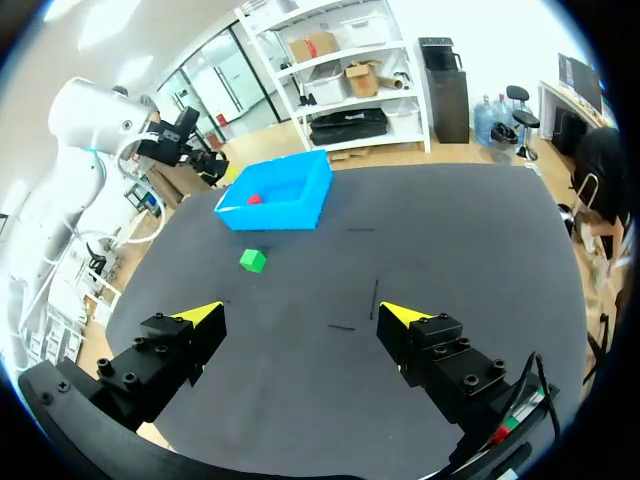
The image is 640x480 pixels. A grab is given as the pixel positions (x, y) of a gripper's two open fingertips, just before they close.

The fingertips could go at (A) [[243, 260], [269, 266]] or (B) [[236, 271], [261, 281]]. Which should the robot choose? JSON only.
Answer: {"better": "A", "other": "slips"}

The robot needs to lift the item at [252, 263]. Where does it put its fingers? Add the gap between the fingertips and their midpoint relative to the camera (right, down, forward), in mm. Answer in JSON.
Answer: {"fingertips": [[251, 279], [258, 248]], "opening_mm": 68, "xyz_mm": [-97, 56, 375]}

